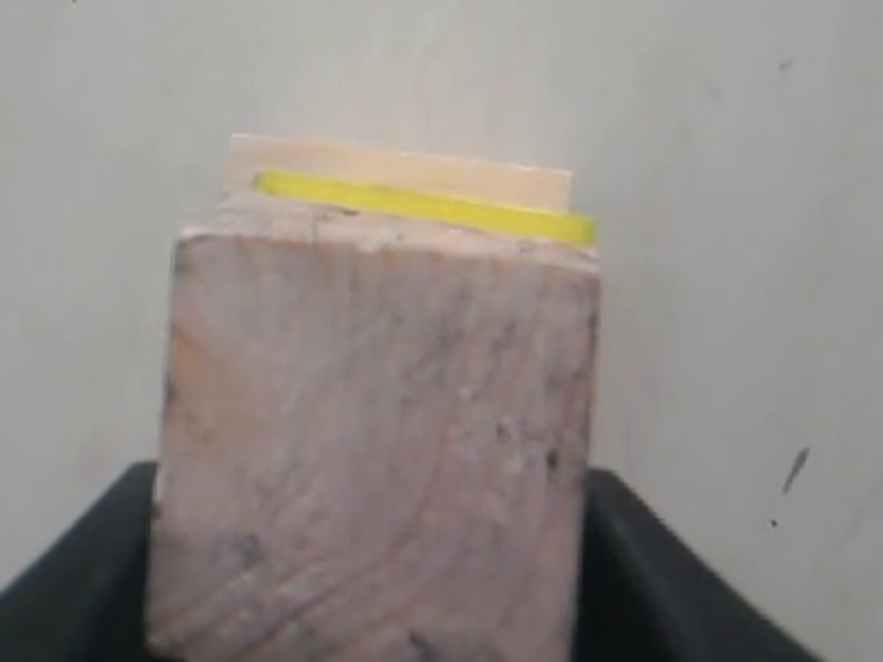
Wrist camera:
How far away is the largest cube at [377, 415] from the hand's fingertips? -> about 31 millimetres
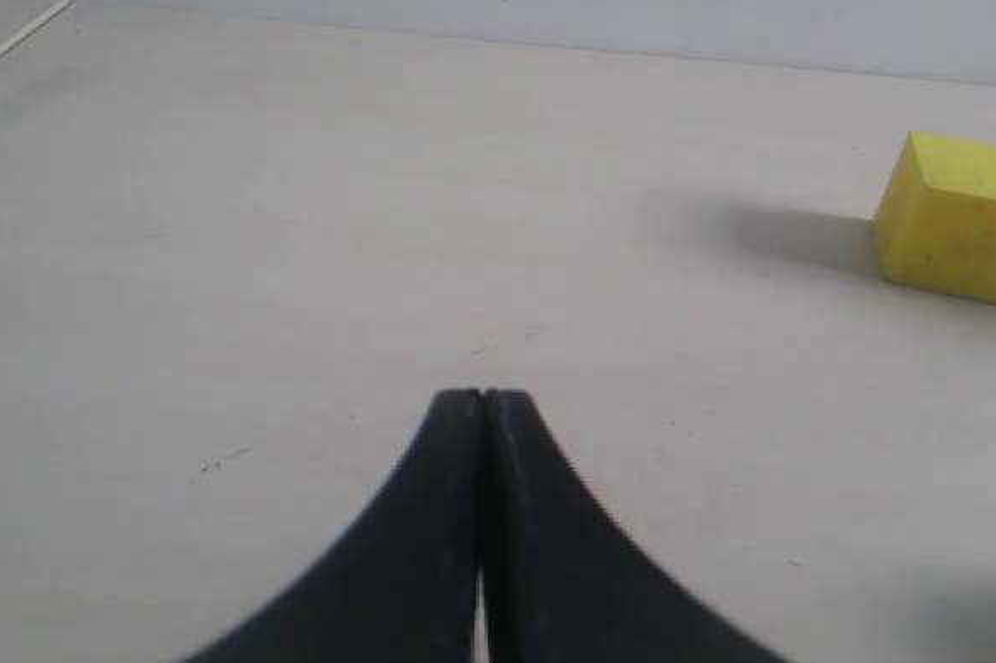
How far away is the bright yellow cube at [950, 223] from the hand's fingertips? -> about 378 millimetres
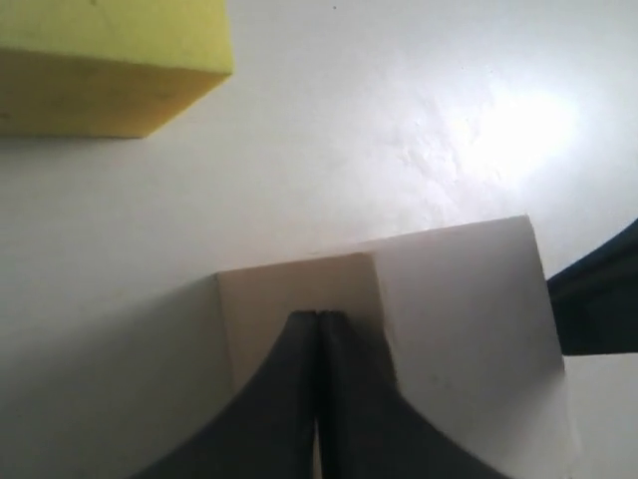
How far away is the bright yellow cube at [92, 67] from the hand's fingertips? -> about 81 millimetres
